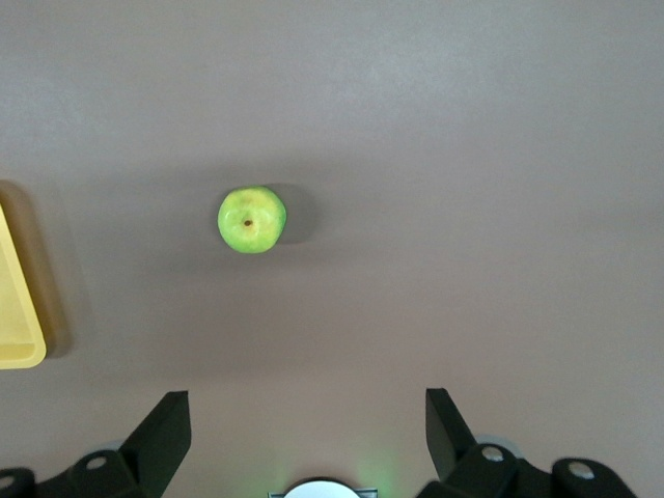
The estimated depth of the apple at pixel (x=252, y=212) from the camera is 45.7 cm.
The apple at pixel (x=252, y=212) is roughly 7.7 cm across.
